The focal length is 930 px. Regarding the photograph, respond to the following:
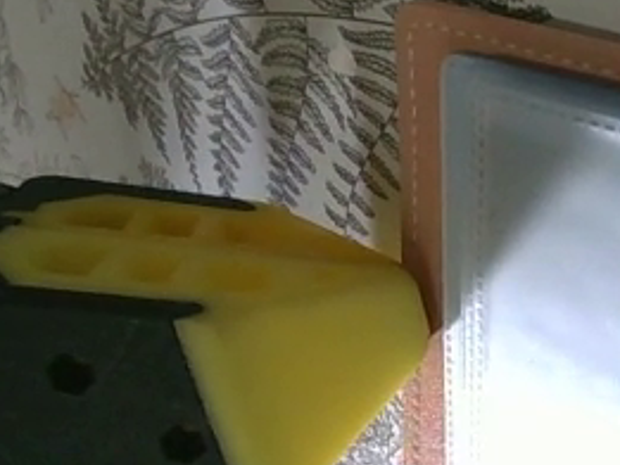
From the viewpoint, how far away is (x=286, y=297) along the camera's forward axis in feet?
0.435

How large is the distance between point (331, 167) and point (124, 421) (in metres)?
0.062

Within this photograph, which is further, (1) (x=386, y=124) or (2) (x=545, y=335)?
(1) (x=386, y=124)

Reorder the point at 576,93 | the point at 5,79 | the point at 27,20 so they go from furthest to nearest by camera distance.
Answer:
the point at 5,79 → the point at 27,20 → the point at 576,93

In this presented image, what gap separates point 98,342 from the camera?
0.126 metres

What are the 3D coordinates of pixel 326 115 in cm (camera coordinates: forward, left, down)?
(16.6, -0.3, -2.1)

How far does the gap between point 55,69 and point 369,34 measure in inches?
5.23

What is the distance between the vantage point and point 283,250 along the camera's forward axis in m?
0.149

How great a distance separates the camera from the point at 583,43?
11.2 cm

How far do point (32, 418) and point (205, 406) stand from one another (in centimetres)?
2.3

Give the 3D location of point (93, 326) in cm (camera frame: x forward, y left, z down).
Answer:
(12.5, 2.7, 1.2)

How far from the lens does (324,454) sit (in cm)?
13.8

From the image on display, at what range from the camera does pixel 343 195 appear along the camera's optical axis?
0.170 metres

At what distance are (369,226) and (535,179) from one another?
0.057 metres

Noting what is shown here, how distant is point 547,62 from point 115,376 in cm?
7.0

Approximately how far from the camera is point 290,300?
0.434 feet

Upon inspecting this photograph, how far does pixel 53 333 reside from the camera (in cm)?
12.6

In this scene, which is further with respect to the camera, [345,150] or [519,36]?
[345,150]

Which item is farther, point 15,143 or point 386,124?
point 15,143

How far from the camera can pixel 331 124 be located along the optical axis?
16.6cm

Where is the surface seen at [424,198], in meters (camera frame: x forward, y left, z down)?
(0.146, -0.018, -0.005)

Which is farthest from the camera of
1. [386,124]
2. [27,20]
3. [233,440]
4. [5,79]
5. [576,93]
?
[5,79]

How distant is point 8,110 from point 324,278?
0.189m
